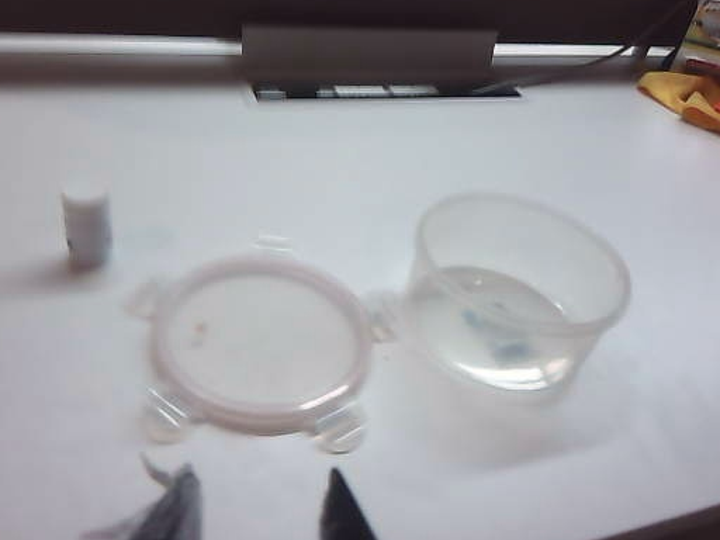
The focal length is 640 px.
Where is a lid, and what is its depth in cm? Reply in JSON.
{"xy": [260, 343], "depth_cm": 45.6}
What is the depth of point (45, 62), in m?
0.766
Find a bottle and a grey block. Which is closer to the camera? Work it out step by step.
Bottle: at (85, 224), depth ≈ 47.5 cm
Grey block: at (367, 49), depth ≈ 85.7 cm
Compare the depths: 47.5 < 85.7
Closer to the camera: bottle
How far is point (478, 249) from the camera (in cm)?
55.5
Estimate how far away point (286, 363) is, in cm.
44.5
